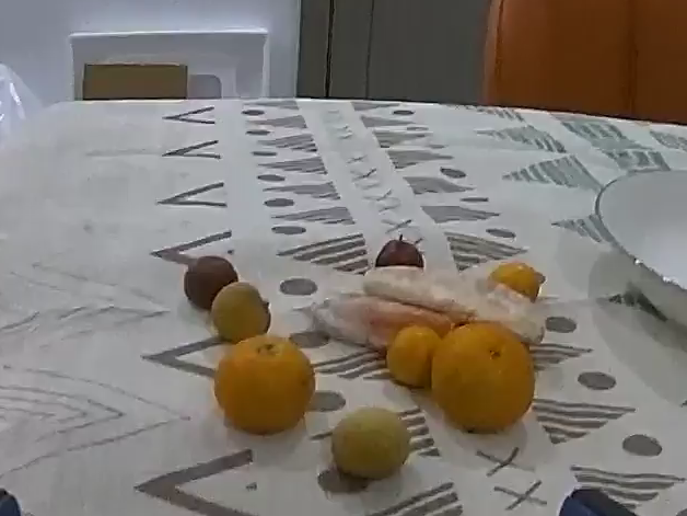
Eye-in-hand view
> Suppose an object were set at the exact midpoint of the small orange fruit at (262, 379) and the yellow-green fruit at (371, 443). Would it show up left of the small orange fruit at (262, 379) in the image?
no
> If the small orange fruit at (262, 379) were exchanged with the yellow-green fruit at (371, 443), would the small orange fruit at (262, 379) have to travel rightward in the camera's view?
yes
